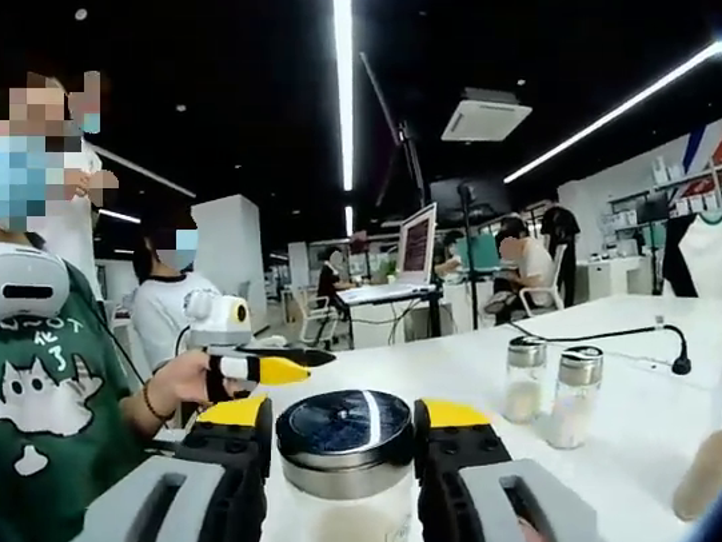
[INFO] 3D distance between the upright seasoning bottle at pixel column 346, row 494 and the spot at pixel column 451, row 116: 340 cm
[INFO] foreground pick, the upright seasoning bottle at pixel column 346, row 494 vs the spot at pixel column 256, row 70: the upright seasoning bottle at pixel column 346, row 494
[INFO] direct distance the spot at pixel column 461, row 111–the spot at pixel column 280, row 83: 181 cm
